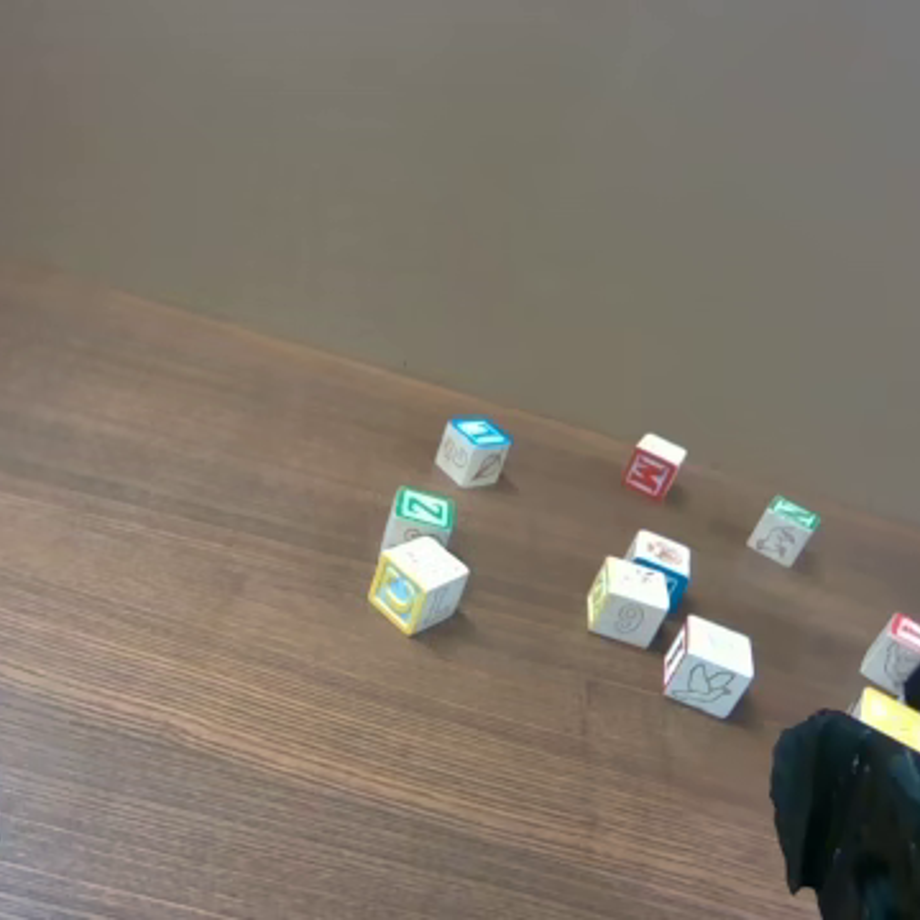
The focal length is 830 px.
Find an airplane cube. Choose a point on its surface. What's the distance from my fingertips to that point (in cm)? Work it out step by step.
Where the fingertips would meet: pixel (391, 755), depth ≈ 9.5 cm
Airplane cube: pixel (711, 652), depth ≈ 37.5 cm
Forward = object depth - fingertip depth = 37.5 - 9.5 = 28.0 cm
Right of the fingertips ≈ 14.2 cm
Down from the fingertips ≈ 5.3 cm
Distance = √(forward² + right² + down²) = √(28.0² + 14.2² + 5.3²) = 31.8 cm
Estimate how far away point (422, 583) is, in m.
0.37
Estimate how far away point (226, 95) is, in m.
0.56
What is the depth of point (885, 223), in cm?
53.9
